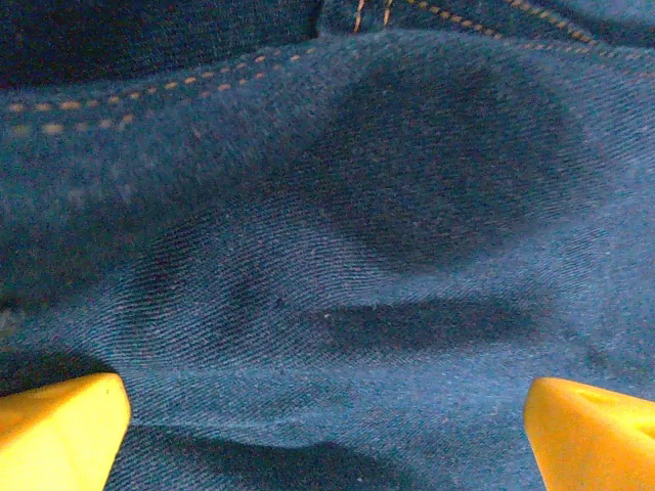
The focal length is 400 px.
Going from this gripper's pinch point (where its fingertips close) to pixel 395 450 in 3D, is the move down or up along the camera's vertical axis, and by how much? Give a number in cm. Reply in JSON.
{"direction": "down", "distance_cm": 3.1}

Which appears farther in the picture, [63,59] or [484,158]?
[484,158]

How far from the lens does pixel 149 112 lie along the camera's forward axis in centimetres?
7.8

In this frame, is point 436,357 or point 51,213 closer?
point 51,213

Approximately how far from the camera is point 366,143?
95 mm

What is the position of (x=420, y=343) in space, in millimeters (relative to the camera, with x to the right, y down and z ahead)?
(27, 26, 110)

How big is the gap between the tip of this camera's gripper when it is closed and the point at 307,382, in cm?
1.0

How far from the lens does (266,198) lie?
0.297 feet

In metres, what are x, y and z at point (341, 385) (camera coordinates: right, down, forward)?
(0.005, 0.036, 0.107)

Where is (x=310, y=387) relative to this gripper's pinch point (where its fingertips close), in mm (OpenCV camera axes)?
(-3, 2, 10)

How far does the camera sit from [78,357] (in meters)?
0.08

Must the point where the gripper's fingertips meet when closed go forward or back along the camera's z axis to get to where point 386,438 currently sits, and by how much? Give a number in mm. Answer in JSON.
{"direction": "forward", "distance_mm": 33}

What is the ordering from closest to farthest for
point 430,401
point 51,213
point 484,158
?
point 51,213
point 484,158
point 430,401

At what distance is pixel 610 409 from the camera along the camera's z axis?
2.92 inches

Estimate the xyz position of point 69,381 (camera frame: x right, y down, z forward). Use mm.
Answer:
(-54, 28, 86)

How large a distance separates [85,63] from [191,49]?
0.067ft

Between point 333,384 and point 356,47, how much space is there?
82mm

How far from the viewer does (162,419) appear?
0.318ft

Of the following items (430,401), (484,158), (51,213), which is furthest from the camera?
(430,401)

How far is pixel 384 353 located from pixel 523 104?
0.07 metres

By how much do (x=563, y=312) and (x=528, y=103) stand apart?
0.219ft

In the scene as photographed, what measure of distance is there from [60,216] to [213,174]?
0.095ft

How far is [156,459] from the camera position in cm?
9.9

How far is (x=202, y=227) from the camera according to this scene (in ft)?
0.28

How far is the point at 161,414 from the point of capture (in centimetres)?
9.7

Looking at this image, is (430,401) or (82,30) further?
(430,401)
